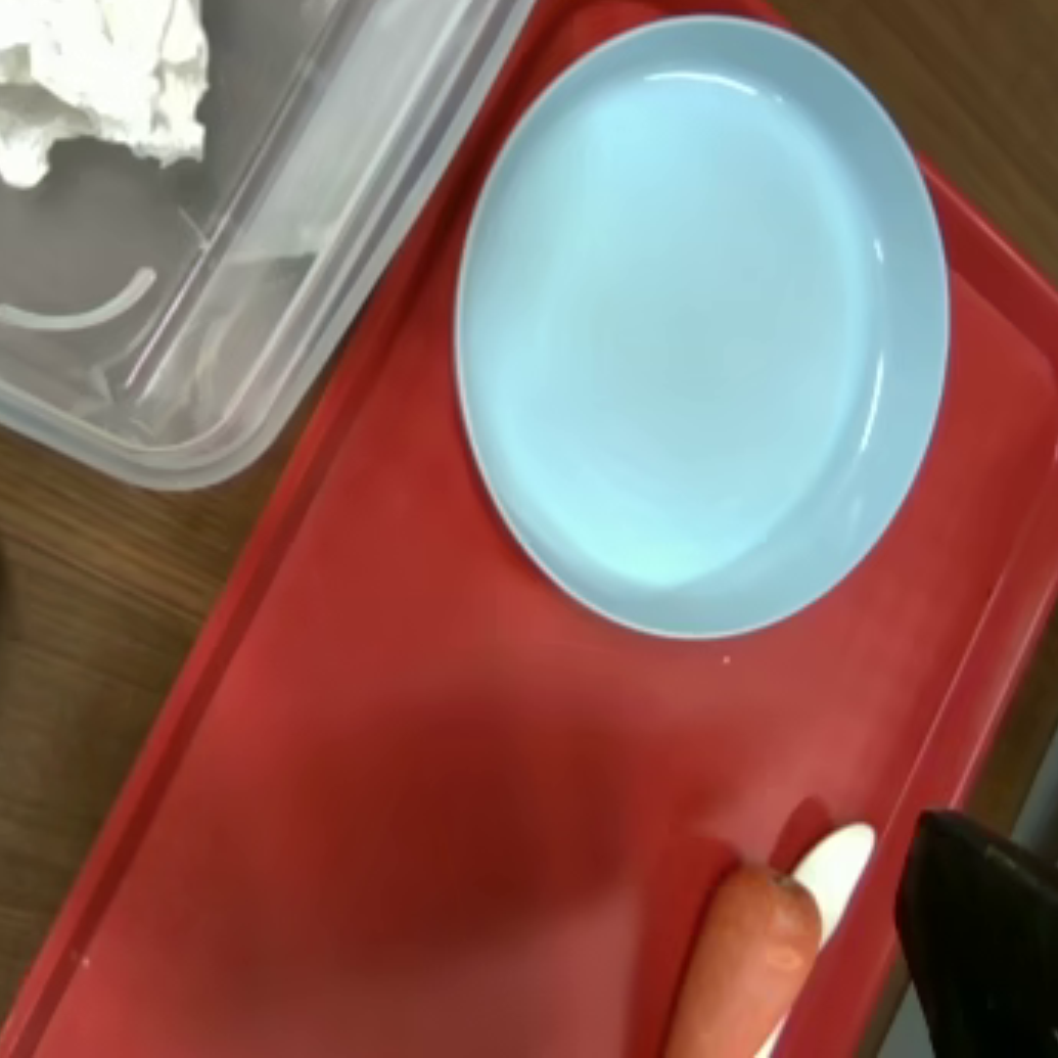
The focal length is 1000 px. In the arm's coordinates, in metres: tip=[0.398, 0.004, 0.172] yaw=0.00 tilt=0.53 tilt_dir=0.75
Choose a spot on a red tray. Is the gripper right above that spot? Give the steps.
Red tray: at (461, 780)
Where the gripper would land: (147, 566)
Gap right in the image ≈ 0.092 m
Gap up in the image ≈ -0.072 m
Image right, in the arm's axes = (cos(yaw), sin(yaw)) = (cos(0.00), sin(0.00)) = (1.000, 0.000)
Image up, in the arm's axes = (-sin(yaw), cos(yaw)) = (0.000, 1.000)
Move = gap right · image right + gap up · image up = 0.092 · (1.000, 0.000) + (-0.072) · (0.000, 1.000) = (0.092, -0.072) m
Goal = tip + move = (0.398, 0.004) + (0.092, -0.072) = (0.490, -0.068) m
Length of the move = √(0.092² + (-0.072)²) = 0.117 m
Lined up (within 0.02 m)? 0.117 ≥ 0.02, so no
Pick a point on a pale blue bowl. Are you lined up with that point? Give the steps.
Pale blue bowl: at (706, 274)
Where the gripper would land: (147, 566)
Gap right in the image ≈ 0.174 m
Gap up in the image ≈ 0.085 m
Image right, in the arm's axes = (cos(yaw), sin(yaw)) = (cos(0.00), sin(0.00)) = (1.000, 0.000)
Image up, in the arm's axes = (-sin(yaw), cos(yaw)) = (0.000, 1.000)
Move = gap right · image right + gap up · image up = 0.174 · (1.000, 0.000) + 0.085 · (0.000, 1.000) = (0.174, 0.085) m
Goal = tip + move = (0.398, 0.004) + (0.174, 0.085) = (0.572, 0.089) m
Length of the move = √(0.174² + 0.085²) = 0.194 m
Lined up (within 0.02 m)? 0.194 ≥ 0.02, so no
